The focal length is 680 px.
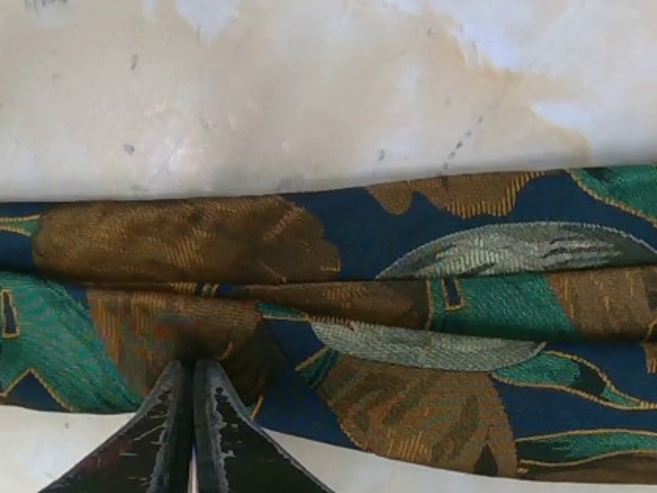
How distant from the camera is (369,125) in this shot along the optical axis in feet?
0.471

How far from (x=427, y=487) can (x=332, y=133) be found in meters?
0.083

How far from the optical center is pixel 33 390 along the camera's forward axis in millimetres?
139

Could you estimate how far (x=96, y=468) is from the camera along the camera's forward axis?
0.270ft

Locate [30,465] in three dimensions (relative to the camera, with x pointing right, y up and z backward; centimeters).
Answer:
(-7.1, -5.2, -15.0)

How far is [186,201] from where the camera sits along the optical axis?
0.141 meters

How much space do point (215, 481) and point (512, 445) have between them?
0.082 m

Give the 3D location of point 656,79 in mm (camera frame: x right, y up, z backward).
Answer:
(63, 33, -147)

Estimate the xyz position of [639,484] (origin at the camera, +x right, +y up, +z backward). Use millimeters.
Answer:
(65, -51, -153)

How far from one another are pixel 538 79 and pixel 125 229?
89mm

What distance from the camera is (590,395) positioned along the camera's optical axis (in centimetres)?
14.5

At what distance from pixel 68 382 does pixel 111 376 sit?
1.0 centimetres

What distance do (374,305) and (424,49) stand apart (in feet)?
0.172

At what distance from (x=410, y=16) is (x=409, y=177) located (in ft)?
0.104

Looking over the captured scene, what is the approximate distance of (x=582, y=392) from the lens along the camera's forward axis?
14.4 cm

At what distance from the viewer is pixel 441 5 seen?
5.55 inches

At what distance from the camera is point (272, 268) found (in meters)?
0.142

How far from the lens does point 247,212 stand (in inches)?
5.51
